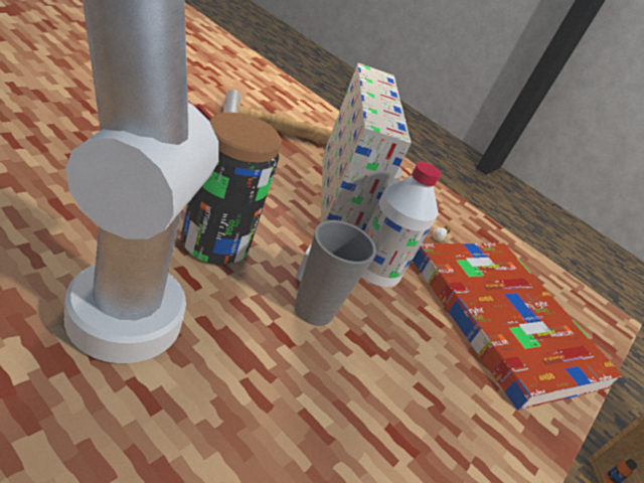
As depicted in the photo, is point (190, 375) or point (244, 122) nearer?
point (190, 375)

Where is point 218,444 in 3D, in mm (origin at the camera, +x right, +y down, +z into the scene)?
(-84, 165, 426)

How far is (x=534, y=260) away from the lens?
0.832m

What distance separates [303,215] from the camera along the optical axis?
0.715m

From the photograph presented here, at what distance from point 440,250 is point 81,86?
579 mm

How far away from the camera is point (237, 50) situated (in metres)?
1.100

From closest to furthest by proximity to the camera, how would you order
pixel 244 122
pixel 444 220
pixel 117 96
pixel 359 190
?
pixel 117 96
pixel 244 122
pixel 359 190
pixel 444 220

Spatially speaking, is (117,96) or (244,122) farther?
(244,122)

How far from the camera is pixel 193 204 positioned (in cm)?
54.7

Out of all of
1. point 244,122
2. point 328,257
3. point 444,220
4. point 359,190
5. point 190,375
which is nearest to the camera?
point 190,375

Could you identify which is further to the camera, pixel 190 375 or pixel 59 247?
pixel 59 247

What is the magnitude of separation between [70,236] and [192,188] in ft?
0.786

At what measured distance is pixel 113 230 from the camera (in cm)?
37.3

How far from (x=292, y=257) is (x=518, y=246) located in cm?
41.3

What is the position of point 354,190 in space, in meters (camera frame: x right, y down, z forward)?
(0.041, -0.063, 0.653)

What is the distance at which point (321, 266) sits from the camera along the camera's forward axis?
510mm

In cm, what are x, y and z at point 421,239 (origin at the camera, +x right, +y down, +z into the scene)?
(11.7, -0.2, 62.0)

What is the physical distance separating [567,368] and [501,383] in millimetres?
87

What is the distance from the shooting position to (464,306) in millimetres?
635

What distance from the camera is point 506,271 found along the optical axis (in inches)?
28.62

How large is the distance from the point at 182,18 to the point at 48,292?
29.6 cm

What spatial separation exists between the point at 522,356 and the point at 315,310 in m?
0.247

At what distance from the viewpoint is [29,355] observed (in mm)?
431
